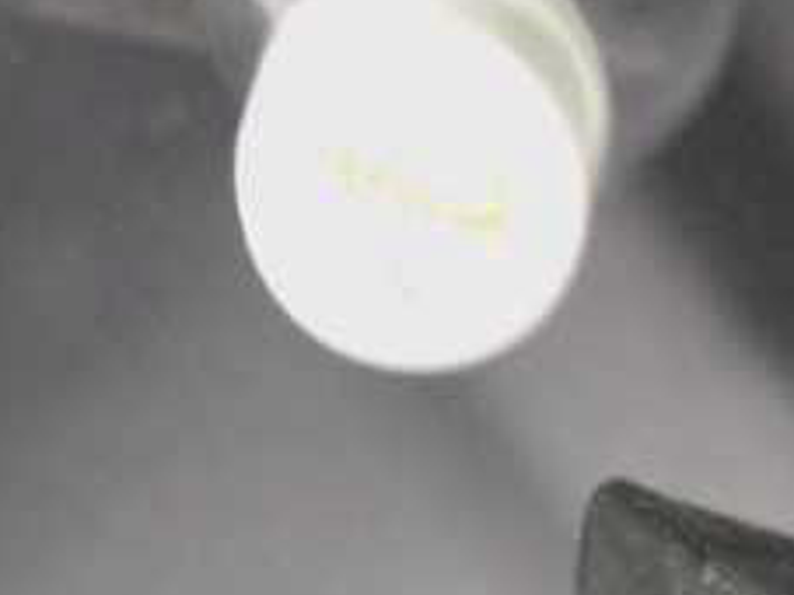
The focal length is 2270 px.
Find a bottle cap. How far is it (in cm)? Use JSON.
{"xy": [428, 110], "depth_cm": 19.7}
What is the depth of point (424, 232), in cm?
20.1
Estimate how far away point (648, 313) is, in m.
0.415
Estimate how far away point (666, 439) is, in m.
0.424
